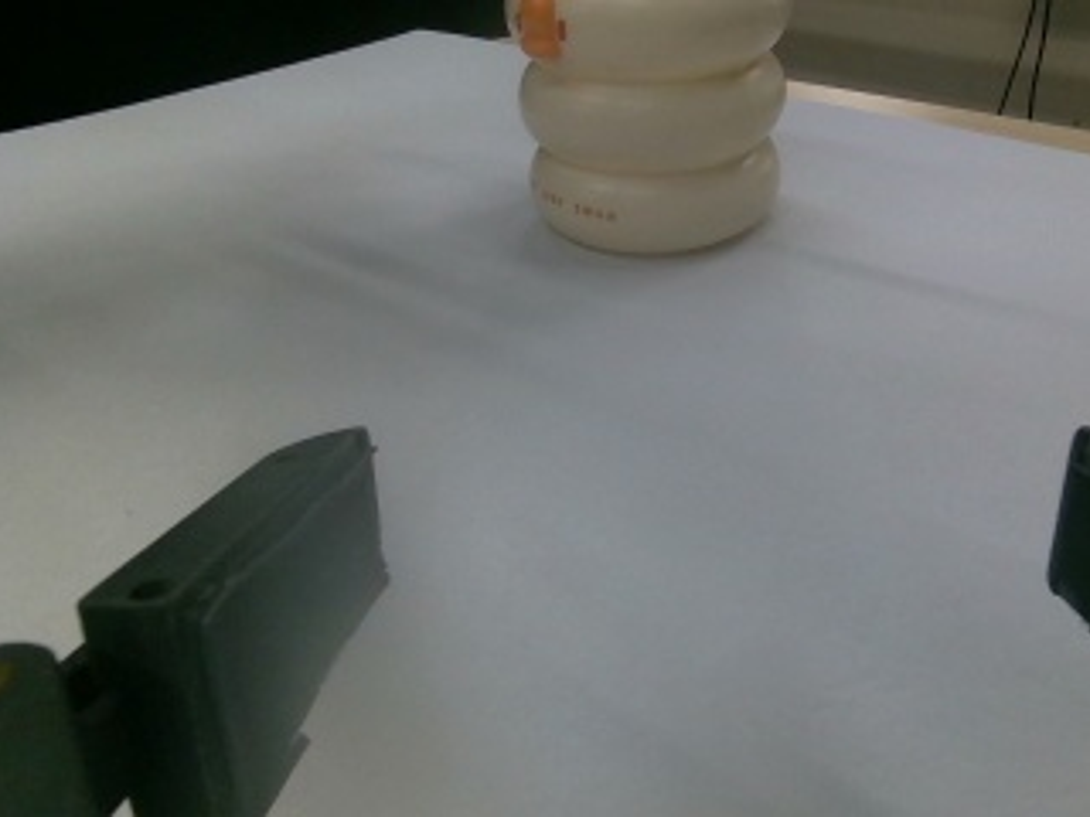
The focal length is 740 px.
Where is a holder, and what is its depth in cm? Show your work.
Location: (655, 137)
Endpoints: (529, 127), (771, 127)
Span in the image = 771 − 529 = 242 px
Real span ≈ 8.9 cm
Depth = focal length × real span / span in the image = 740 × 8.9 / 242 = 27.2 cm
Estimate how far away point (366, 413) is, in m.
0.220
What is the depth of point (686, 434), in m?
0.206
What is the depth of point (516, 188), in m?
0.347
